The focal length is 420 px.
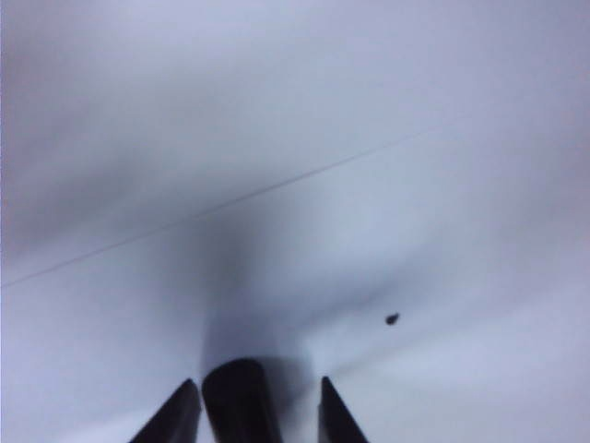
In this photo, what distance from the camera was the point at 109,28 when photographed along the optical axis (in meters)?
0.09

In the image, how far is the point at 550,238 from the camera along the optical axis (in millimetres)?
104

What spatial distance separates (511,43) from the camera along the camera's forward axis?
91 millimetres

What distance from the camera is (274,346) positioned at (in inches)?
4.20

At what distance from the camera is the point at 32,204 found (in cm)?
9.3

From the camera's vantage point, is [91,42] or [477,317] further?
[477,317]

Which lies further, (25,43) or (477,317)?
(477,317)

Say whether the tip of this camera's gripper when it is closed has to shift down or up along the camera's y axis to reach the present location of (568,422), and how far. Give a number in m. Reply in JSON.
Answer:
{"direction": "down", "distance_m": 0.020}

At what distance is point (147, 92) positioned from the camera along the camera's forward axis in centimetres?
8.9

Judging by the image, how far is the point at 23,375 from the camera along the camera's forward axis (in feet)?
0.34

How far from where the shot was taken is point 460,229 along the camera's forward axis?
10.1cm

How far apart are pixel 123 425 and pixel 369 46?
11.0cm

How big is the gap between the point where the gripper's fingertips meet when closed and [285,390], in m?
0.02

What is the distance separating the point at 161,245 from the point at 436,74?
73 mm

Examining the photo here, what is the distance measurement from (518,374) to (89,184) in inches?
4.65

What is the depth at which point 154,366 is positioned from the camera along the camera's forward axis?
106 millimetres

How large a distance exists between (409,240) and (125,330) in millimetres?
72

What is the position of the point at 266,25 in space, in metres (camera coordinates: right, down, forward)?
(-0.007, -0.040, 0.087)

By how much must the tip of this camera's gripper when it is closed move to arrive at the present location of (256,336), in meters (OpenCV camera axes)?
(-0.002, -0.008, 0.010)

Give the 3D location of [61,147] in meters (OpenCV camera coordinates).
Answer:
(-0.051, -0.016, 0.091)

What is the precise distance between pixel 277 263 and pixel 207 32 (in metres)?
0.05

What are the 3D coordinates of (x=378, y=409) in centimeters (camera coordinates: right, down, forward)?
(2.1, 5.1, 11.4)

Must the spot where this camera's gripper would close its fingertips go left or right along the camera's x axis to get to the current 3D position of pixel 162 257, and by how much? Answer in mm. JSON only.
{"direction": "left", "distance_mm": 23}
